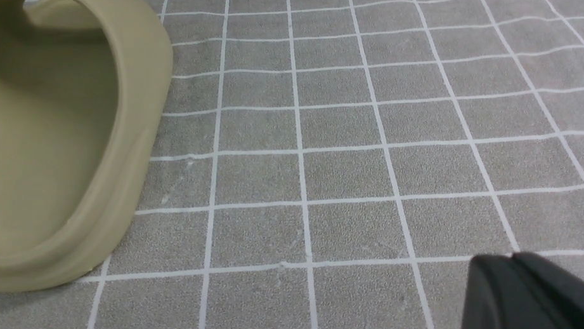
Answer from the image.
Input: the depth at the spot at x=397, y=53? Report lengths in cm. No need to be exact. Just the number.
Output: 39
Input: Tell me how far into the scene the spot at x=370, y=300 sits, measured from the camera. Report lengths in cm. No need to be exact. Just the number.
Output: 25
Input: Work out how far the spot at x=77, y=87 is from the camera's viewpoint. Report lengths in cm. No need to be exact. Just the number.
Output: 36
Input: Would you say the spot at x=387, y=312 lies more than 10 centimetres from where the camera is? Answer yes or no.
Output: Yes
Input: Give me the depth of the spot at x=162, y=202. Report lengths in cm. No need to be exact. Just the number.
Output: 30
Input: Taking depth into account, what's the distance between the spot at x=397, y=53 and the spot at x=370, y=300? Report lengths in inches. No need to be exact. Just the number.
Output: 8
